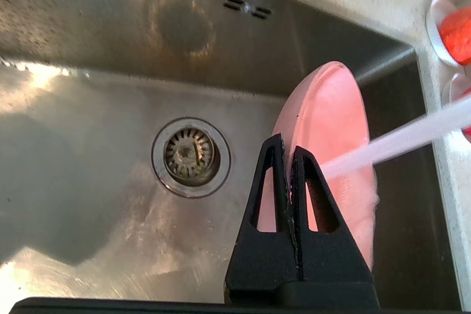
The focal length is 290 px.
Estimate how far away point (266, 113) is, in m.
0.49
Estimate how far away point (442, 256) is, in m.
0.36
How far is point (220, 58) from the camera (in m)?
0.36
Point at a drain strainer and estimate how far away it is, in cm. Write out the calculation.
Location: (190, 148)
Edges: (191, 117), (191, 197)
Size in pixels = 197 − 117 = 80 px
Actual size ≈ 11.4 cm
Distance from the camera = focal length × actual size / size in pixels = 290 × 11.4 / 80 = 41.3 cm
